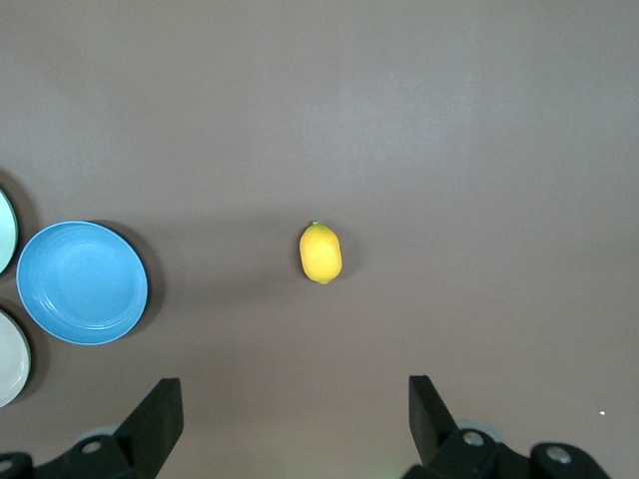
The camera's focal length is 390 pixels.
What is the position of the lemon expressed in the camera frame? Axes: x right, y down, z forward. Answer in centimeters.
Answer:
[-0.1, 1.8, 55.1]
